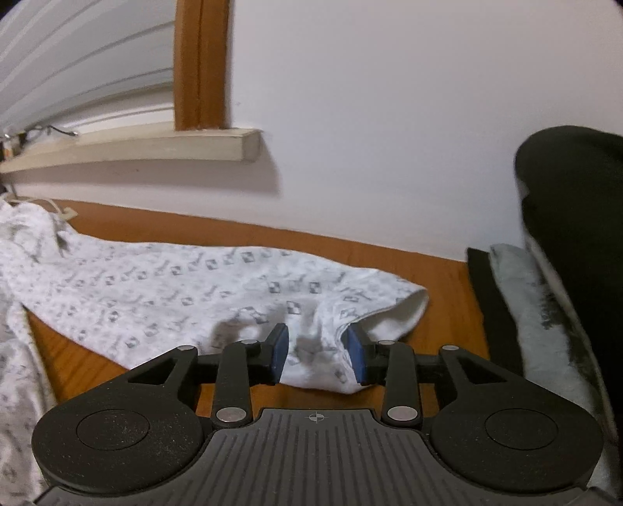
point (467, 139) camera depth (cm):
23.2
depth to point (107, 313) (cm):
18.8
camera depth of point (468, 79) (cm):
20.2
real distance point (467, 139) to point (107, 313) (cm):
35.1
